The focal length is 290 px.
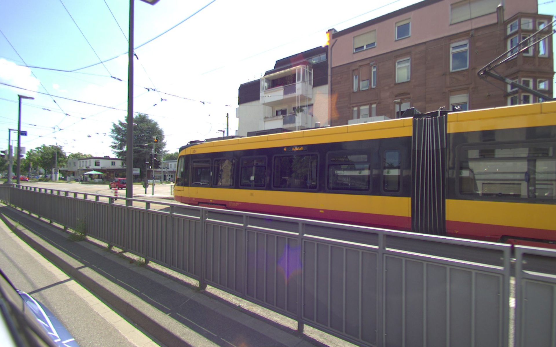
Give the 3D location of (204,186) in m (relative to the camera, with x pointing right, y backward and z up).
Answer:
(-3.25, -13.49, -0.65)

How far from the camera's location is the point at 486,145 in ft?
21.8

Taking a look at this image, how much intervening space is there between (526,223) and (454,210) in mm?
1290

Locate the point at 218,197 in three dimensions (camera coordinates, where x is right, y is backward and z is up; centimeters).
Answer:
(-242, -1275, -108)

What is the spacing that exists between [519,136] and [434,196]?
2128mm

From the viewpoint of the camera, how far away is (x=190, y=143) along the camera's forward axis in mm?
15219

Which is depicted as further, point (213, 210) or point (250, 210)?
point (213, 210)

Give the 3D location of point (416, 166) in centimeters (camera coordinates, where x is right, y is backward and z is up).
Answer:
(381, -768, 15)

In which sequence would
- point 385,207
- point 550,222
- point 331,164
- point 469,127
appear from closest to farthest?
point 550,222, point 469,127, point 385,207, point 331,164

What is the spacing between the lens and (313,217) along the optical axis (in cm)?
962

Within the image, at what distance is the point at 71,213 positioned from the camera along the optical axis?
6670 mm

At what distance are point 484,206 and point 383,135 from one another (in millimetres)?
2924

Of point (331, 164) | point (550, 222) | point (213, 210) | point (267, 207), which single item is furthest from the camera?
point (213, 210)

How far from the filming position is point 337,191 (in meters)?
9.02

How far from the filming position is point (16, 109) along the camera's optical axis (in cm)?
1224

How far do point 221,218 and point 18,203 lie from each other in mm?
7808

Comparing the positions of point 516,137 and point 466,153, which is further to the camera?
point 466,153

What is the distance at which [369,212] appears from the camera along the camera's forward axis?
8.30m

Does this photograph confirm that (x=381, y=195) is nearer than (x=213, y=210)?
Yes

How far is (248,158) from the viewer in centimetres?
1160

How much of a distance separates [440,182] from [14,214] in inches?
524

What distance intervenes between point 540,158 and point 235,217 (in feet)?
31.6

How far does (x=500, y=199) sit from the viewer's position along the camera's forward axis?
6.43m
